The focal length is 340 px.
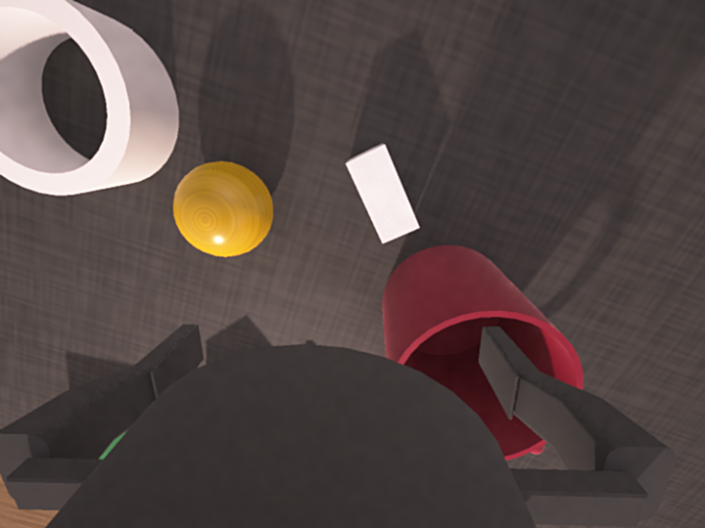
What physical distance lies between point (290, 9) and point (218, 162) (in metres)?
0.097

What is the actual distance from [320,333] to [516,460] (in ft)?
0.696

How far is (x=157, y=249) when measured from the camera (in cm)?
25.2

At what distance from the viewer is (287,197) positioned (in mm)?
234

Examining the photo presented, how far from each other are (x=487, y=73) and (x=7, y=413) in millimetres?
480

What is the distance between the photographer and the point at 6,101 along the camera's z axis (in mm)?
198

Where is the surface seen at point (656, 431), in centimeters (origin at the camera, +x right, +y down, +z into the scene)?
(25.5, 14.1, 28.9)

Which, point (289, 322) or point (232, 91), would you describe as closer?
point (232, 91)

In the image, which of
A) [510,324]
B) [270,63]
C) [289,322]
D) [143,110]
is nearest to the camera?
[143,110]

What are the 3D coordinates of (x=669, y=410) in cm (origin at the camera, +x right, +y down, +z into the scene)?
(25.8, 11.9, 28.1)

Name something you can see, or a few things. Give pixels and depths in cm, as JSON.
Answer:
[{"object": "block", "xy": [382, 193], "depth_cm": 19.7}, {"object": "mug", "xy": [453, 352], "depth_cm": 26.6}, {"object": "ball", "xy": [222, 208], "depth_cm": 18.3}]

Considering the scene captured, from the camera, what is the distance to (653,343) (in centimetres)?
26.1

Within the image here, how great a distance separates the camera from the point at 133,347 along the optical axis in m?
0.283

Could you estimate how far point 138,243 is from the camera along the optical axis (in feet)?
0.824

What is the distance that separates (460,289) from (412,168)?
0.092 m

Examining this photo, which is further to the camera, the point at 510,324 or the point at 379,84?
the point at 510,324

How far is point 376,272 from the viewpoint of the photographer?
25.1 cm

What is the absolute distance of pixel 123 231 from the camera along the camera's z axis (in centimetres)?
24.8
